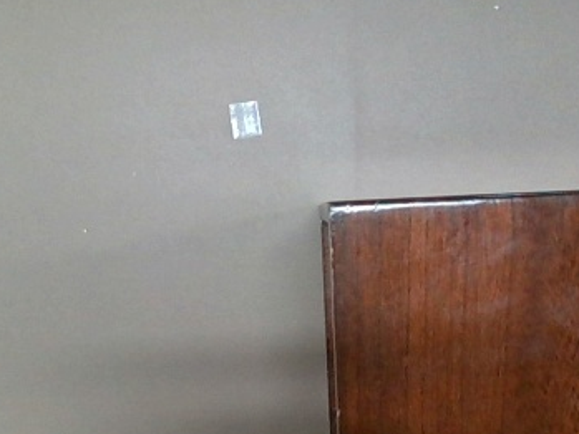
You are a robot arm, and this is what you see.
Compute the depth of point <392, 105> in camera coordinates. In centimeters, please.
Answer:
55.3 cm
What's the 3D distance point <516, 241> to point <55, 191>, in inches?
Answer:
15.4 in
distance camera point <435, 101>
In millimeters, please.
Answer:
553 mm
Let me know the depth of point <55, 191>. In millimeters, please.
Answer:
556 mm
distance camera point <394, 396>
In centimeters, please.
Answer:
34.0 cm
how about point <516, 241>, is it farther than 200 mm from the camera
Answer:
yep
